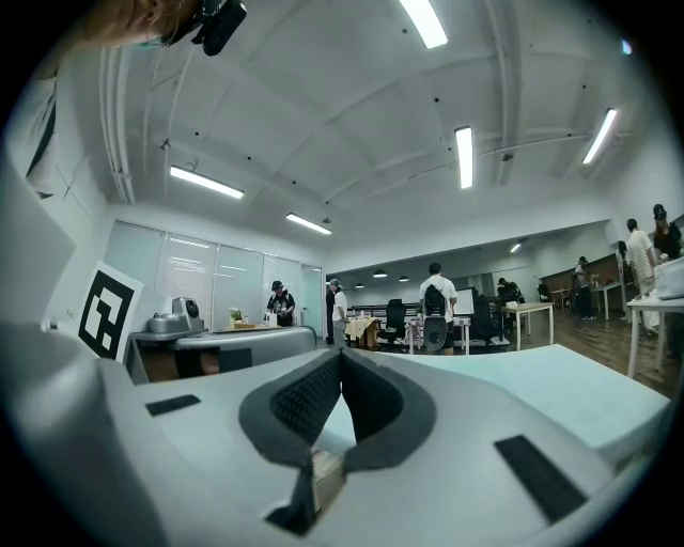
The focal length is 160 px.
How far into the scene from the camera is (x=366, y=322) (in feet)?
10.484

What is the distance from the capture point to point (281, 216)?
4.204m

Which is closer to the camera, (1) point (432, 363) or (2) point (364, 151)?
(1) point (432, 363)

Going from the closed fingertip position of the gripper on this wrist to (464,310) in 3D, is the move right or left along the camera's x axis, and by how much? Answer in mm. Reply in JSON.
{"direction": "right", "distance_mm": 1899}

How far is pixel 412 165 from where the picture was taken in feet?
8.824

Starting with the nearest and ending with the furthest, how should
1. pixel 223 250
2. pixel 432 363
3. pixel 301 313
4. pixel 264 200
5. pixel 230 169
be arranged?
1. pixel 432 363
2. pixel 230 169
3. pixel 223 250
4. pixel 264 200
5. pixel 301 313

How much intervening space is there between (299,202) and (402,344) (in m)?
4.166

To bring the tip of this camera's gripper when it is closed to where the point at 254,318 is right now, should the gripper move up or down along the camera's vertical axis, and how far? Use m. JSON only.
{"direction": "down", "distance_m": 1.004}

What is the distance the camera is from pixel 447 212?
10.388 ft

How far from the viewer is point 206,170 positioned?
7.558 feet

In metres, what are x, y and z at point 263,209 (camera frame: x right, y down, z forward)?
(-2.012, -1.571, 3.795)

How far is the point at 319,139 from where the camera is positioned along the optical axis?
2.202 meters

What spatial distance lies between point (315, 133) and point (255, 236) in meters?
2.621

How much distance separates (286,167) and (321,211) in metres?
1.568

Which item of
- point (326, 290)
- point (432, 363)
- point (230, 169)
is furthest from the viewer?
point (326, 290)

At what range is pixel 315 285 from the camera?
16.511 ft

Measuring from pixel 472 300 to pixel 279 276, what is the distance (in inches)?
158.24

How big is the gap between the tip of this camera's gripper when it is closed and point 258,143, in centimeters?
325.6

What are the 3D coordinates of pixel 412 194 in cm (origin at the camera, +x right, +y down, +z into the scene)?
(174.6, -186.7, 357.9)

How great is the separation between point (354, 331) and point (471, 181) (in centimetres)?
338.3

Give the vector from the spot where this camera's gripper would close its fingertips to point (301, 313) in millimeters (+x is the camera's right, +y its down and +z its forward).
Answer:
(-1120, 1184, 4359)

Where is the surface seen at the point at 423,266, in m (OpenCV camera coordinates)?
(3.214, -0.155, 5.870)

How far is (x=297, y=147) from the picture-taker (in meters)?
2.329

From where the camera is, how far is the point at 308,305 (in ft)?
15.573

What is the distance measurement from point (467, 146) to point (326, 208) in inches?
133.75

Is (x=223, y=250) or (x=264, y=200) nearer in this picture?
(x=223, y=250)

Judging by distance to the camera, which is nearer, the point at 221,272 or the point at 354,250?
the point at 221,272
